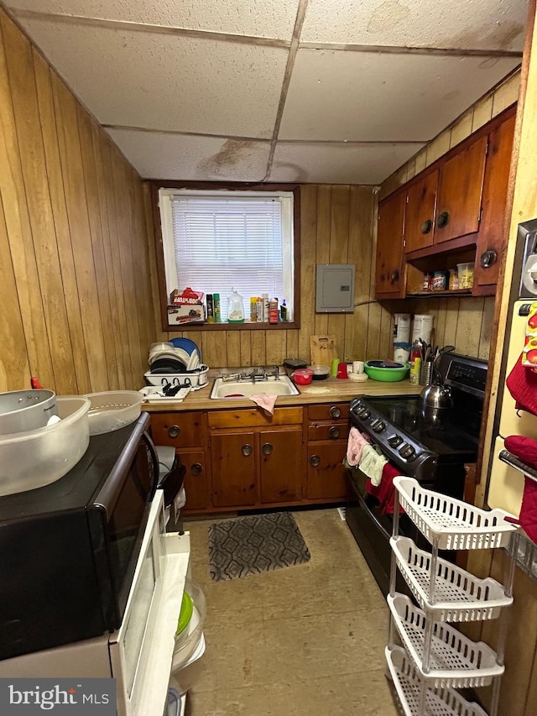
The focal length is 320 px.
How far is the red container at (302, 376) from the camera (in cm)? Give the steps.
Edges: (291, 376), (313, 376)
Actual size ≈ 15.0 cm
Size in pixels = 313 - 291 = 22 px
Distance = focal length * actual size / size in pixels = 320 * 15.0 / 22 = 218.2 cm
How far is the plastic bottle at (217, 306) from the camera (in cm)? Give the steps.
Edges: (216, 293), (217, 323)
Actual size ≈ 24.0 cm
Size in pixels = sqrt((217 - 216)^2 + (323 - 293)^2) = 30 px
Distance = focal length * actual size / size in pixels = 320 * 24.0 / 30 = 256.0 cm
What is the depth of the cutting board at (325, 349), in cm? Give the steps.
Edges: (323, 336), (323, 366)
Actual size ≈ 24.9 cm
Size in pixels = 366 - 336 = 30 px
Distance = focal length * actual size / size in pixels = 320 * 24.9 / 30 = 265.6 cm
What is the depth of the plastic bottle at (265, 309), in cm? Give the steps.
Edges: (265, 293), (265, 322)
Actual size ≈ 23.7 cm
Size in pixels = 322 - 293 = 29 px
Distance = focal length * actual size / size in pixels = 320 * 23.7 / 29 = 261.5 cm
